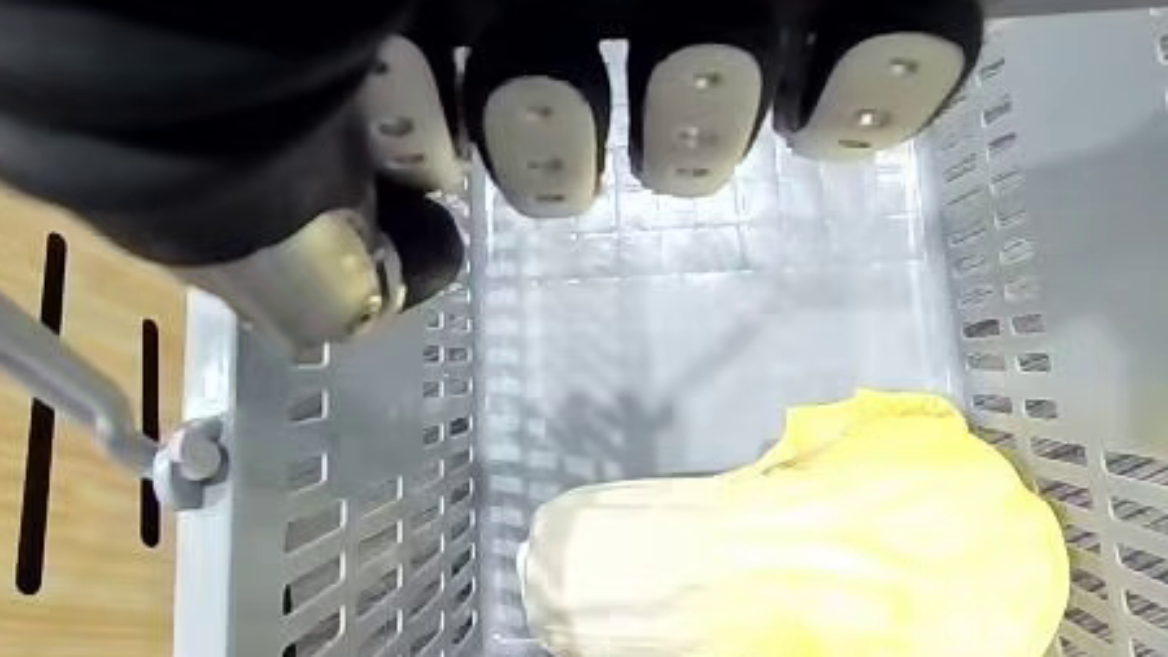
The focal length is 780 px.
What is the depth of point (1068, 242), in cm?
24.5
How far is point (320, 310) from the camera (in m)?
0.090
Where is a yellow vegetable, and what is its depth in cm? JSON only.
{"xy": [873, 572], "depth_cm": 26.7}
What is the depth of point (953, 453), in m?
0.277
